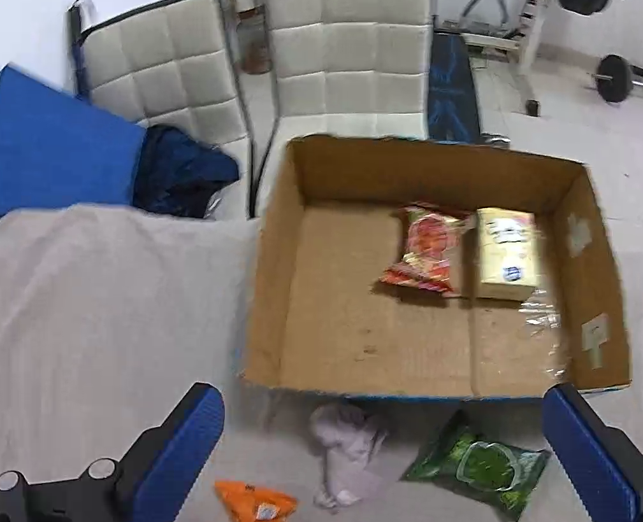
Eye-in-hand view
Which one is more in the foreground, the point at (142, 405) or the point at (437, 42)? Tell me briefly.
The closer one is the point at (142, 405).

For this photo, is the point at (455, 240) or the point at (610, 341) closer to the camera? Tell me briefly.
Pretty sure it's the point at (610, 341).

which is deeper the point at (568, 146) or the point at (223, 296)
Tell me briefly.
The point at (568, 146) is the farther one.

